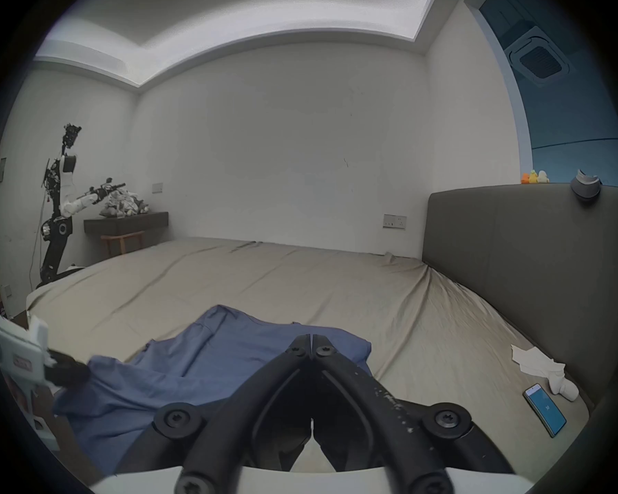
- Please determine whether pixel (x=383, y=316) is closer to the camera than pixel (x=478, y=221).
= yes
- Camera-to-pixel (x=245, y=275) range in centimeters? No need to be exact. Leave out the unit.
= 82
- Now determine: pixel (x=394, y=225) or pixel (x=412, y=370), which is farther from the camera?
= pixel (x=394, y=225)
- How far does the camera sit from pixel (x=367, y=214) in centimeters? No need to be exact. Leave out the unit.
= 135
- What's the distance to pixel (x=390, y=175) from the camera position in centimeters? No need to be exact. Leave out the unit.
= 127
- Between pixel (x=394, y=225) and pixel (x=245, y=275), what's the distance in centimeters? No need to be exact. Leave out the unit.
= 108
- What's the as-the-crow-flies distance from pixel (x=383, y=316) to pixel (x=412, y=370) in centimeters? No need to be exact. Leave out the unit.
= 23
